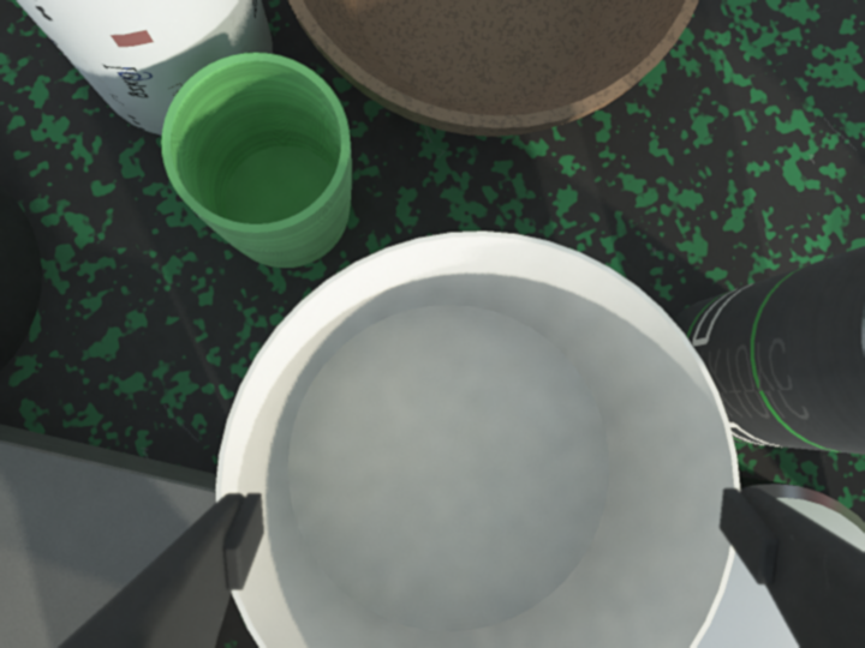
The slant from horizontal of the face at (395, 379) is 0°.
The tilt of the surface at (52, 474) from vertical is 90°.
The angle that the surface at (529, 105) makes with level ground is 54°.
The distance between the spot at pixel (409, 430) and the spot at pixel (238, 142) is 11.7 cm.
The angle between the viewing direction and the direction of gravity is 7°.
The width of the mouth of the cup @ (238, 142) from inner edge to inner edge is 4.8 cm.
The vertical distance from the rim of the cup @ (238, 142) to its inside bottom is 6.6 cm.
